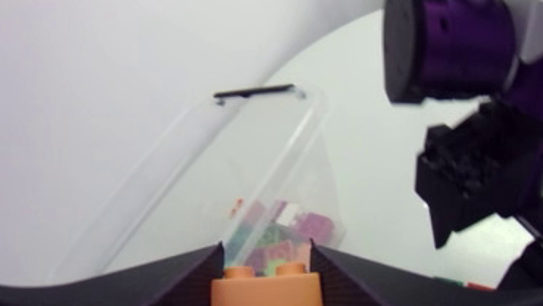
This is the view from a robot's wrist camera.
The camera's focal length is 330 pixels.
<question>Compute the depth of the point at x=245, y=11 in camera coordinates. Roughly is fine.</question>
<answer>74 centimeters</answer>
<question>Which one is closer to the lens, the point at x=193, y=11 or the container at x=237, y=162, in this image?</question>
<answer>the container at x=237, y=162</answer>
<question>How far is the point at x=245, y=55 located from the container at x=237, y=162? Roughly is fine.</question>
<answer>41 centimeters</answer>
